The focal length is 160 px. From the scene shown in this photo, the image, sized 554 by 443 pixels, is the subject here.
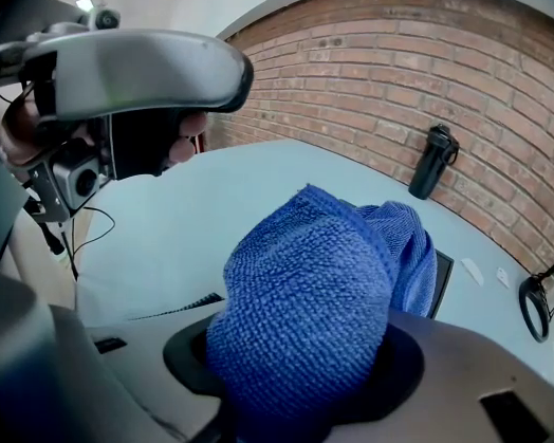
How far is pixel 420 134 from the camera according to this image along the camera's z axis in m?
0.327

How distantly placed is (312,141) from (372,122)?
0.952 feet

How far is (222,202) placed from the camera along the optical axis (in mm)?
314

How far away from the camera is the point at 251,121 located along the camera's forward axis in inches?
38.85

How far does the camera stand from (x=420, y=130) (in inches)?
12.68

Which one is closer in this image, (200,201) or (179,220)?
(179,220)

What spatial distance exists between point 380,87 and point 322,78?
24.6 centimetres

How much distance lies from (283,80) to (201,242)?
84.9 cm

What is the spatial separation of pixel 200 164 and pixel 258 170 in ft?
0.641

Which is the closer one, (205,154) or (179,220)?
(179,220)

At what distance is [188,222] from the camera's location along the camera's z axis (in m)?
0.267

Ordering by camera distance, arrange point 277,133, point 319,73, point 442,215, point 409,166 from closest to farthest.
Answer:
point 442,215 < point 409,166 < point 319,73 < point 277,133

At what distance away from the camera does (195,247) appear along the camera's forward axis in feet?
0.741

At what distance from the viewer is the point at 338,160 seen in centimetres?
53.8

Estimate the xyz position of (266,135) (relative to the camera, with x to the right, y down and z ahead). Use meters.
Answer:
(-0.070, -0.526, 0.914)

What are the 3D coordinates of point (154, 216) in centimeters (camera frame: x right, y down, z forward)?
(-23.9, -0.9, 27.7)

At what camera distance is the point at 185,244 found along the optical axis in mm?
230
